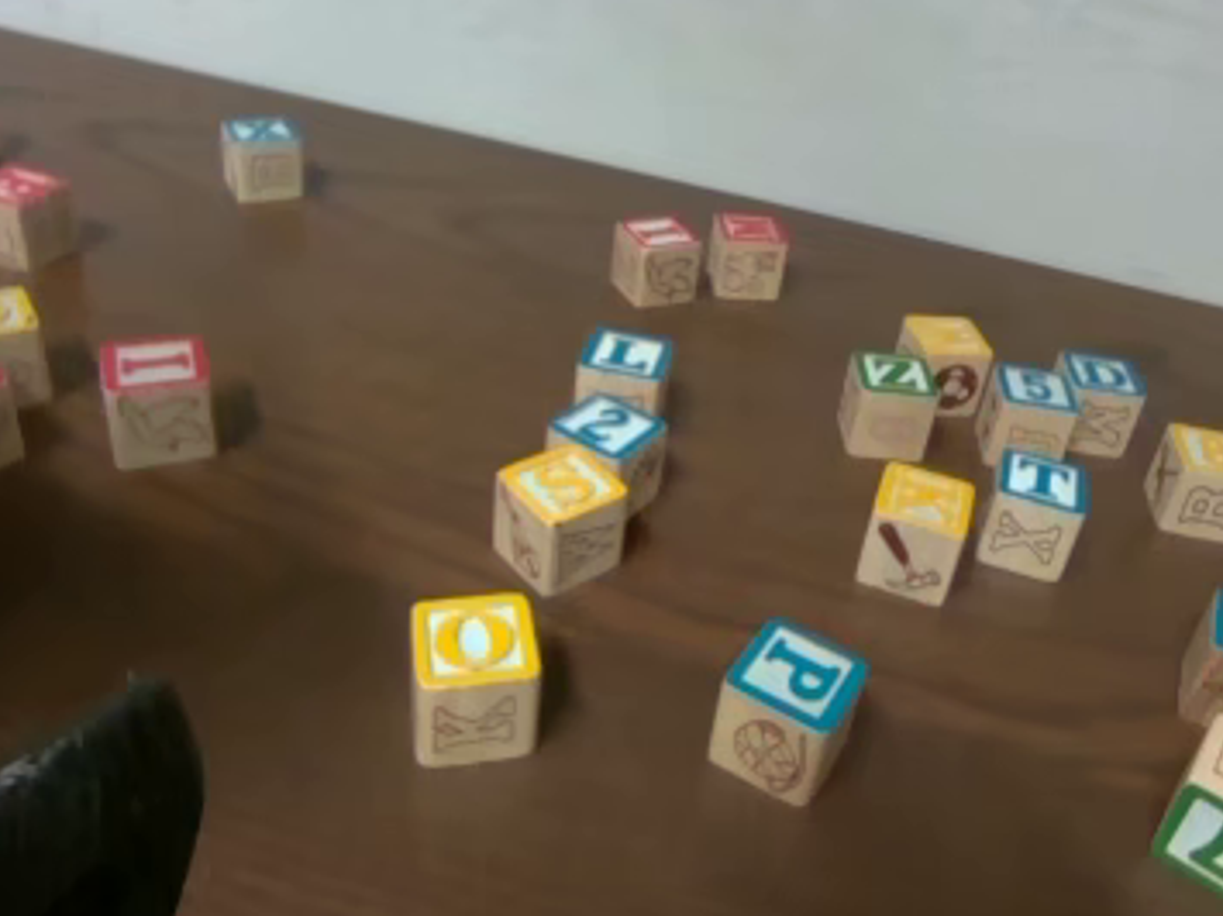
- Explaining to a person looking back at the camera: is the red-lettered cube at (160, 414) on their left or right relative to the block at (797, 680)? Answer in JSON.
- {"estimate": "right"}
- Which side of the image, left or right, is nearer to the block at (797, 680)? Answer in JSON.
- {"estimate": "right"}
